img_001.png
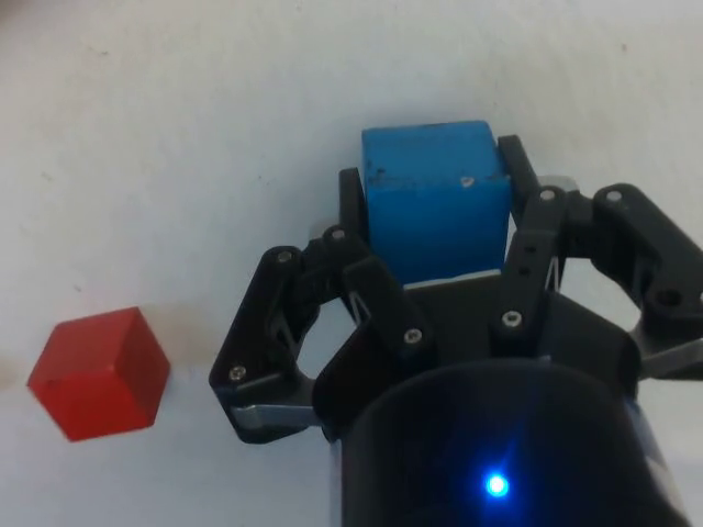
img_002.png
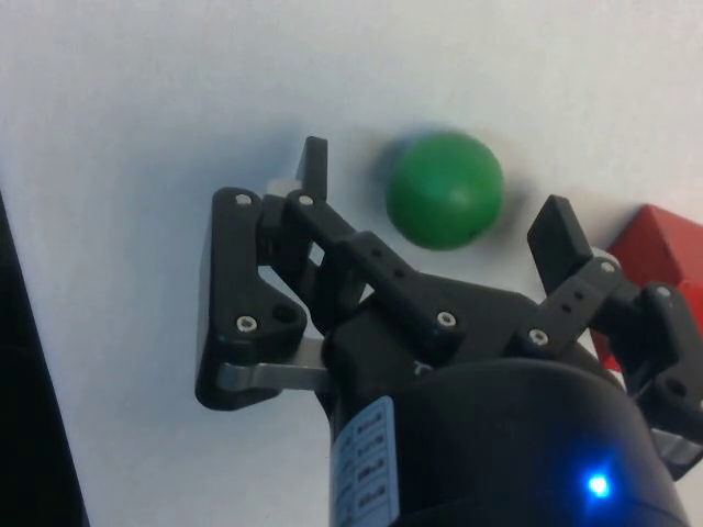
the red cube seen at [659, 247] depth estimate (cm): 25
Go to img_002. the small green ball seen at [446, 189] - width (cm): 4
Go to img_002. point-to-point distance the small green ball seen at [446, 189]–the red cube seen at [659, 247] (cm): 9
